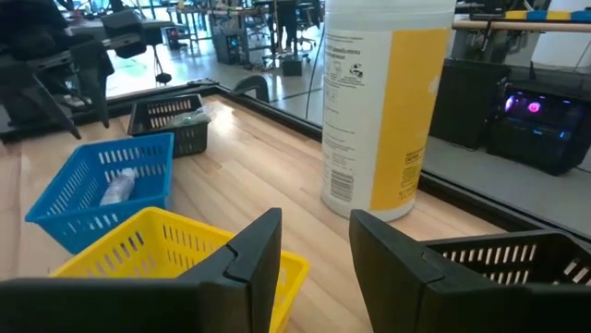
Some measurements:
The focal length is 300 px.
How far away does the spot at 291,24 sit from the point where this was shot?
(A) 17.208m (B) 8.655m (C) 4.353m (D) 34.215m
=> C
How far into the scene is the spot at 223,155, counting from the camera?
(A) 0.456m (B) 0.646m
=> A
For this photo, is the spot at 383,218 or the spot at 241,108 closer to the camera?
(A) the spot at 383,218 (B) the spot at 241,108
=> A
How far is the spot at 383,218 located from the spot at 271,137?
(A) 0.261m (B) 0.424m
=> A
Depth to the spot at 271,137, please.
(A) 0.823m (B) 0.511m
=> B
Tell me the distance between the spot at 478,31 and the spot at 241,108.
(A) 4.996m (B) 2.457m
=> B
